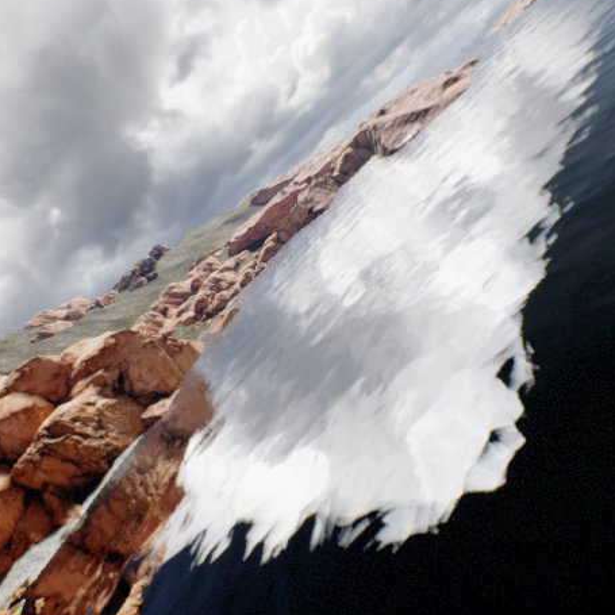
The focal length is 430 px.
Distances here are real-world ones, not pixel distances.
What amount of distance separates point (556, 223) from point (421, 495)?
29150mm

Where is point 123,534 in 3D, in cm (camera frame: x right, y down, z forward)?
(-2535, 3099, 5942)

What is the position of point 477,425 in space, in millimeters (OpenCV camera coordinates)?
(11616, 8041, 31339)

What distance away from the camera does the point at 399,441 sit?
3542cm

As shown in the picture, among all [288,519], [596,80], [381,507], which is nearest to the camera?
[381,507]

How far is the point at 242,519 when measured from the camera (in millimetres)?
42384

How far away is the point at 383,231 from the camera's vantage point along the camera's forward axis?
79776 millimetres

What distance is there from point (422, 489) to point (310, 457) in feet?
46.6

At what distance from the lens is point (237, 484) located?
48086mm

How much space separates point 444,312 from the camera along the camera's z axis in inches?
1773

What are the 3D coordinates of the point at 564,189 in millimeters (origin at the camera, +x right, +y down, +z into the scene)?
(26618, -12376, 46584)

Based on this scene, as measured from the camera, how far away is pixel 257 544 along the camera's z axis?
3822 centimetres

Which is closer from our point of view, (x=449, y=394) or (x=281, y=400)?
(x=449, y=394)

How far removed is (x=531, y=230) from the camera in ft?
148

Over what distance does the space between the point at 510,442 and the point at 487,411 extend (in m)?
3.34

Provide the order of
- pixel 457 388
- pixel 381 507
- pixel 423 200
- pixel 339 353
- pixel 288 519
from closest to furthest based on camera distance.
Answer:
pixel 381 507 < pixel 457 388 < pixel 288 519 < pixel 339 353 < pixel 423 200

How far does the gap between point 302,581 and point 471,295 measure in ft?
95.3

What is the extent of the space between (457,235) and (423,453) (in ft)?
107

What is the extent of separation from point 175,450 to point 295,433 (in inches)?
1244

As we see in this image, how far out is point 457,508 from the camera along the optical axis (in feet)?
90.7

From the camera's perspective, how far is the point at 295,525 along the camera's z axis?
3663 centimetres

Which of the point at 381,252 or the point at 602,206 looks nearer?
the point at 602,206

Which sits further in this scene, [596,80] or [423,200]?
[423,200]
